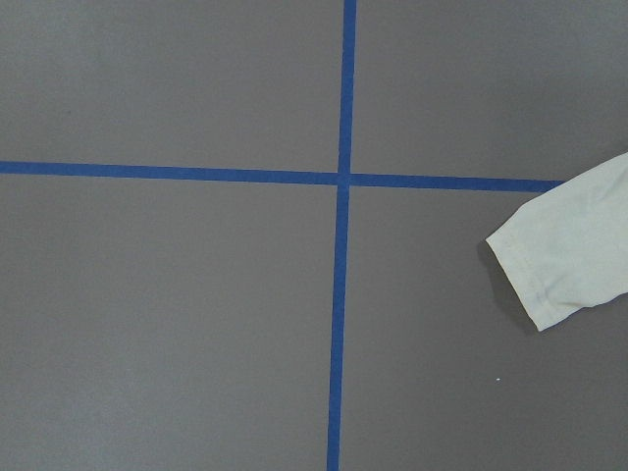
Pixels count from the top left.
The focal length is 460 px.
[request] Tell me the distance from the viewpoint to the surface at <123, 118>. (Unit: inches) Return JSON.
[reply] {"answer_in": 14.5}
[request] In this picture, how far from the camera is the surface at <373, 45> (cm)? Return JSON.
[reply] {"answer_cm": 36.5}
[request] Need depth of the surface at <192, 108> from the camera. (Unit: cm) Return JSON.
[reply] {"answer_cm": 36.8}
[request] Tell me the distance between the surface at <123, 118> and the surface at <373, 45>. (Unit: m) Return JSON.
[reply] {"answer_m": 0.210}
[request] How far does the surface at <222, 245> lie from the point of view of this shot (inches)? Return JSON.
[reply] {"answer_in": 14.6}
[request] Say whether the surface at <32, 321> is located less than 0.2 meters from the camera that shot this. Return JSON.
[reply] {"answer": false}
